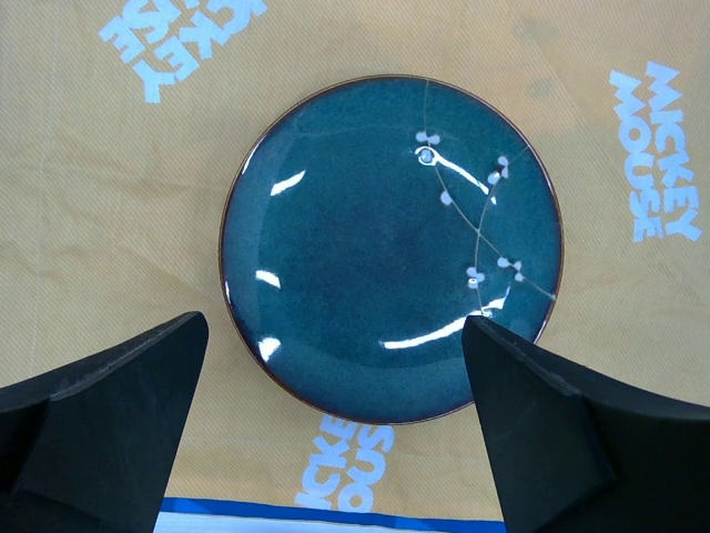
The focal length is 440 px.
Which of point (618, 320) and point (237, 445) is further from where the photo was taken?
point (618, 320)

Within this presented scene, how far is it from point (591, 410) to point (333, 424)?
244mm

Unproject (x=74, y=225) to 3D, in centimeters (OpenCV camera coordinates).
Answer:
(-17.0, -2.9, 26.4)

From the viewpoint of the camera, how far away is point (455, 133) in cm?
26.9

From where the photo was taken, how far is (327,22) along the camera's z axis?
0.27 metres

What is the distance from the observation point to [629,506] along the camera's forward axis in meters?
0.07

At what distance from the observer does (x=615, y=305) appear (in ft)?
1.02

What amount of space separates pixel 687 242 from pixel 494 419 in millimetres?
288

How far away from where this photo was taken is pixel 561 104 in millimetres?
293

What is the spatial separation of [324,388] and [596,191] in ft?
0.75

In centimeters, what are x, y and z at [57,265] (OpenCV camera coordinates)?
(-18.2, -0.5, 26.6)

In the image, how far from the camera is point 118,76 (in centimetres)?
26.0

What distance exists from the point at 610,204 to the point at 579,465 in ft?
0.92

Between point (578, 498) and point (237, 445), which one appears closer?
point (578, 498)

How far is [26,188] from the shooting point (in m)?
0.26

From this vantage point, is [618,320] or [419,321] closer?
[419,321]

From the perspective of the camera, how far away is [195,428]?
0.938ft

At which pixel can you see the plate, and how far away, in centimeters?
(388, 244), 28.3 centimeters
